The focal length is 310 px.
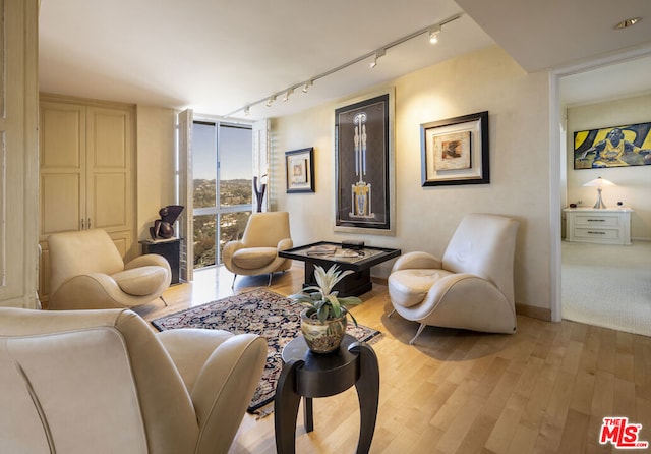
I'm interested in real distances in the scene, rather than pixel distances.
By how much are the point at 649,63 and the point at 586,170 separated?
109 inches

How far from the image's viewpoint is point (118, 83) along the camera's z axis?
3.78 m

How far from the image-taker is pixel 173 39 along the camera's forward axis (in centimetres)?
282

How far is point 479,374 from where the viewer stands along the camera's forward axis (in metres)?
2.12

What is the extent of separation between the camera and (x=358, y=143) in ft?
14.5

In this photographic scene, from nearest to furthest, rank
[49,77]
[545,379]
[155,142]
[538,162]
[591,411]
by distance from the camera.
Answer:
[591,411], [545,379], [538,162], [49,77], [155,142]

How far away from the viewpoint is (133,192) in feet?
15.3

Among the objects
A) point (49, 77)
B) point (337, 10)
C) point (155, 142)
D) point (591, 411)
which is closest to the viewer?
point (591, 411)

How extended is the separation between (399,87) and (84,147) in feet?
14.1

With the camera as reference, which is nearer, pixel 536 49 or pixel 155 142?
pixel 536 49

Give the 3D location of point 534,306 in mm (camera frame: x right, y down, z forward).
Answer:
(2056, 786, 3031)

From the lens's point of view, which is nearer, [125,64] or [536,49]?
[536,49]

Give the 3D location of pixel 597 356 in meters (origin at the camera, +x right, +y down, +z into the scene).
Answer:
(2.02, 0.97, 2.29)

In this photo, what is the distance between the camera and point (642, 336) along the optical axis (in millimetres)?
2566

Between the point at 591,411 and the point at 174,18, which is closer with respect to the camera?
the point at 591,411

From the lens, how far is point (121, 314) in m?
0.77

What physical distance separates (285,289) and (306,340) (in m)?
2.81

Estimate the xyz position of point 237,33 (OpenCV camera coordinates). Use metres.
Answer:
(-0.78, -1.73, 2.75)

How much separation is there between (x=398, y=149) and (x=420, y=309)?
2.27 metres

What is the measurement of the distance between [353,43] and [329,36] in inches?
11.2

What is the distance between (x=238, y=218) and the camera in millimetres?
5988

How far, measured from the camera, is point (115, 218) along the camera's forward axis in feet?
14.8

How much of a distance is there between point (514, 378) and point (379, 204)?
259 cm
